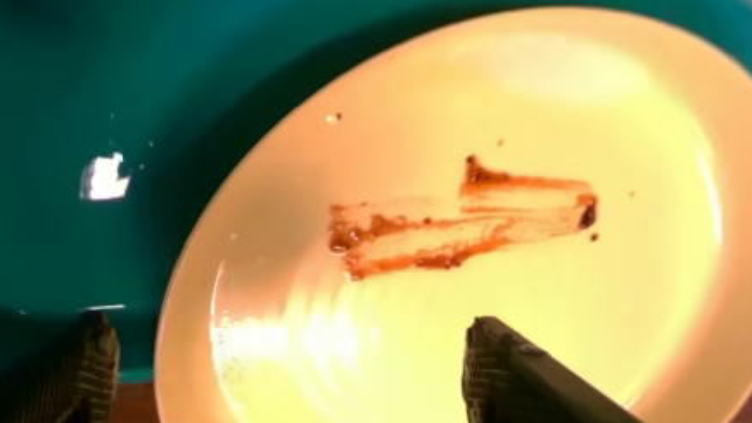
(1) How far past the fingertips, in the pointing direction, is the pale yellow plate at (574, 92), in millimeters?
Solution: 66
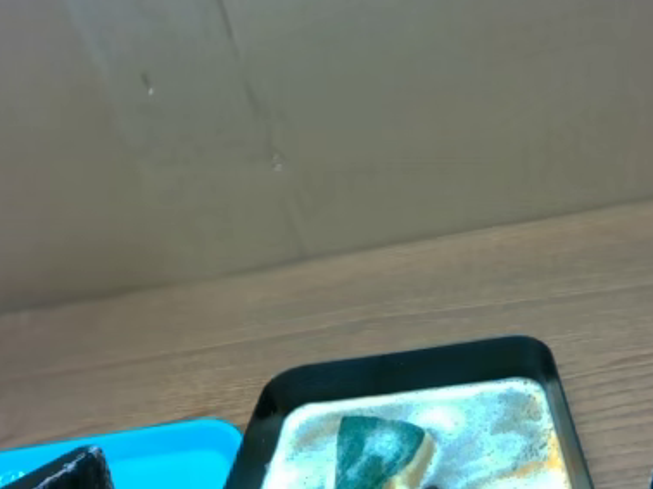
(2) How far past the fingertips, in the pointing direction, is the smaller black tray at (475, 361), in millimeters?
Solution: 238
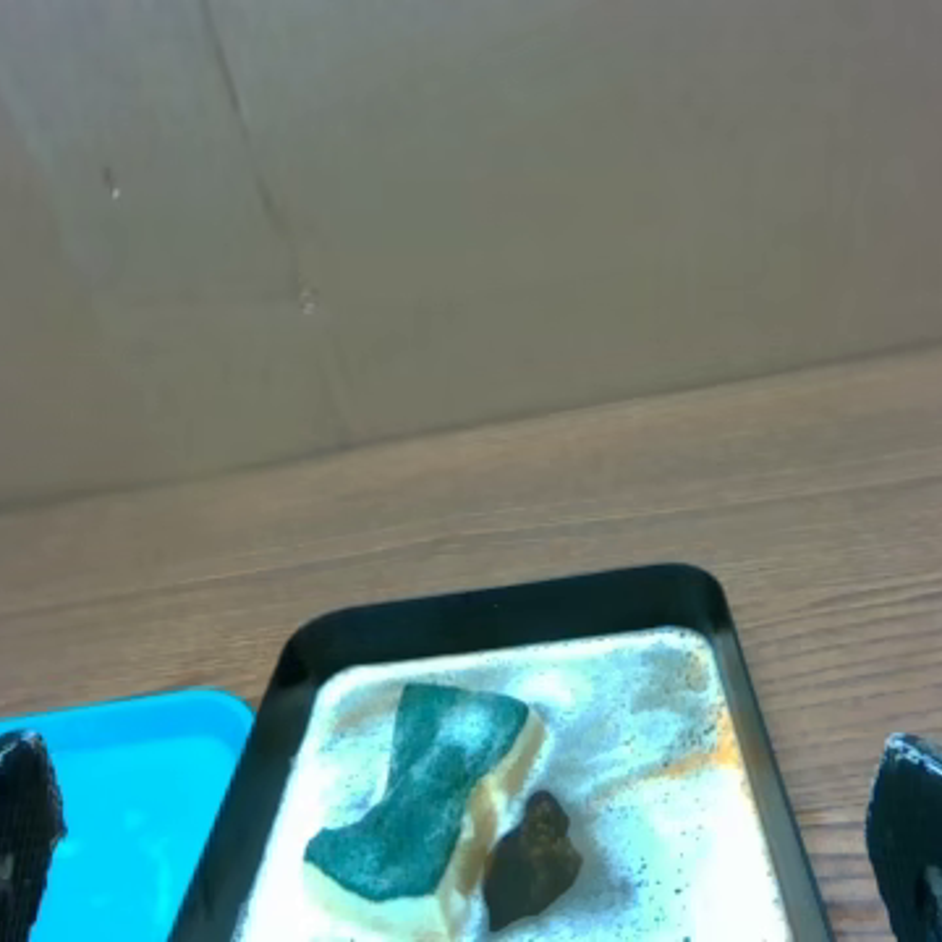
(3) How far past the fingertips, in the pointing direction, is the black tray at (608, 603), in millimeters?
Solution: 238
